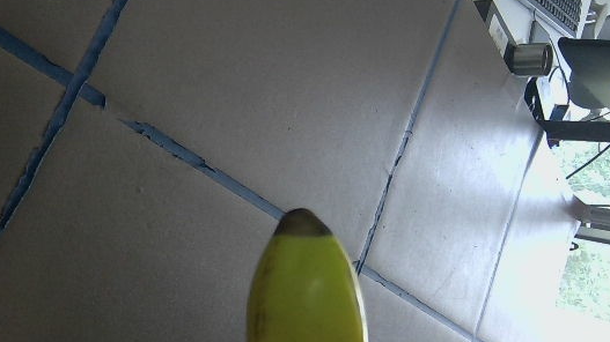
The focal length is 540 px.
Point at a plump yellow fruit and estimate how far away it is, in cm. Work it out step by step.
Position in the image: (308, 340)
Edge pixels: (247, 326), (365, 326)
Size in pixels = 365 − 247 = 118 px
Real size ≈ 3.5 cm
Depth = focal length × real size / size in pixels = 540 × 3.5 / 118 = 16.0 cm
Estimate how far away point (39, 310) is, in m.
0.354
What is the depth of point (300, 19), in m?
0.495
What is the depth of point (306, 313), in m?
0.152
